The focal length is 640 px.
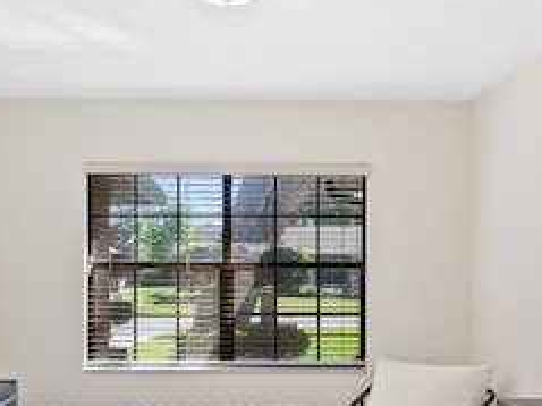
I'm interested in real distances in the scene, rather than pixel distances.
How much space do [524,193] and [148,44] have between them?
2.22 meters

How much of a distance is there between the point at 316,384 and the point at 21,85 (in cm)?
273

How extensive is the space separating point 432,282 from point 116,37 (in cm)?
262

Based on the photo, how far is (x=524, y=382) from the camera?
11.7 feet

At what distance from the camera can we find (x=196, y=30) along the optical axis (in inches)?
124

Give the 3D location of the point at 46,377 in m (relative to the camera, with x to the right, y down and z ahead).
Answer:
(-1.54, 1.20, 4.14)

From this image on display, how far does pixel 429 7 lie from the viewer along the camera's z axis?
2974 millimetres

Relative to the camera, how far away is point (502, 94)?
4.11 m

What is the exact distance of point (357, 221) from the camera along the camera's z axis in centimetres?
456

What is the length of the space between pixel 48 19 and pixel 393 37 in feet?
5.44

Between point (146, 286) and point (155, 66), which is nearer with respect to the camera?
point (155, 66)

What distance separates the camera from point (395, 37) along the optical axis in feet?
10.9

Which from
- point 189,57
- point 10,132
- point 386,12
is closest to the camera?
point 386,12

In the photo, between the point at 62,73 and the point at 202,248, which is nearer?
the point at 62,73

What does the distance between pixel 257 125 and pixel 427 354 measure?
1952mm

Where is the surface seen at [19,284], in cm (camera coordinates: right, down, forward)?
(-173, 57, 420)

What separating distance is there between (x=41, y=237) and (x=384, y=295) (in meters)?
2.38

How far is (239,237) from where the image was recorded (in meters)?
4.50

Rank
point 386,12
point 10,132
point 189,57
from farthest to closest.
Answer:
point 10,132 > point 189,57 > point 386,12

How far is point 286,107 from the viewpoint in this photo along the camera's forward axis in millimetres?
4452

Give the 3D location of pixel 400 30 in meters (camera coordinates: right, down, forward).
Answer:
(0.60, -0.81, 3.23)

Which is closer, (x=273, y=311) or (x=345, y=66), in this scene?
(x=345, y=66)

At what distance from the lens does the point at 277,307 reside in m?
4.47
